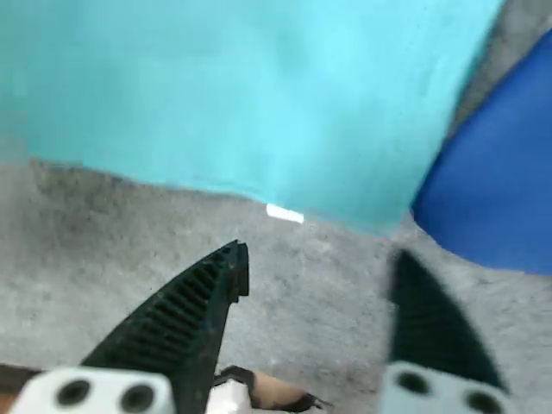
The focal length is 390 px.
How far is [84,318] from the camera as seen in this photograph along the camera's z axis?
218mm

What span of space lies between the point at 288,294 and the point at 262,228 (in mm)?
42

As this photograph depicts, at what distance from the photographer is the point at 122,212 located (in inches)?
7.17

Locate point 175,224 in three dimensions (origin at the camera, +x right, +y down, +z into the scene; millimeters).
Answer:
(-45, 11, 183)

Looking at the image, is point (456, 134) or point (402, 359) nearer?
point (402, 359)

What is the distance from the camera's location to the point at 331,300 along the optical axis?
199 mm

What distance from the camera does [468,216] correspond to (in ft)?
0.408

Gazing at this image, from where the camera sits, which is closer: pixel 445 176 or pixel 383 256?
pixel 445 176

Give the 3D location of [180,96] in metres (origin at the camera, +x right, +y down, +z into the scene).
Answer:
(-0.035, -0.041, 0.153)

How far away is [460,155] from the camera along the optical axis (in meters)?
0.118

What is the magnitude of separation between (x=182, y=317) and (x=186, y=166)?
0.084 meters

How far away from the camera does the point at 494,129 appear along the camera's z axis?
0.367ft

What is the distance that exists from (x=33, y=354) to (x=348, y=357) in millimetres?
188

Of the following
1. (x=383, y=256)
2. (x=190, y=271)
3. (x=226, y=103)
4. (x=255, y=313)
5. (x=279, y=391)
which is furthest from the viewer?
(x=279, y=391)

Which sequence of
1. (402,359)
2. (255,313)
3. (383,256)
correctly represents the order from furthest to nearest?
(255,313)
(383,256)
(402,359)

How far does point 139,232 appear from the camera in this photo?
0.187 metres

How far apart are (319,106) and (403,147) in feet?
0.122

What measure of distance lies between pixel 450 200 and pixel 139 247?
140 mm

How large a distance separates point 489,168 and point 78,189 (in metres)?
0.163

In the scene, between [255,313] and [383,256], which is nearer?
[383,256]

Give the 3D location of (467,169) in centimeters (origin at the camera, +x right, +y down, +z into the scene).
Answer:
(5.9, -1.0, 11.8)

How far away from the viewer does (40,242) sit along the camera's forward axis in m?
0.194

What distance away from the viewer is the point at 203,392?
9.3 cm
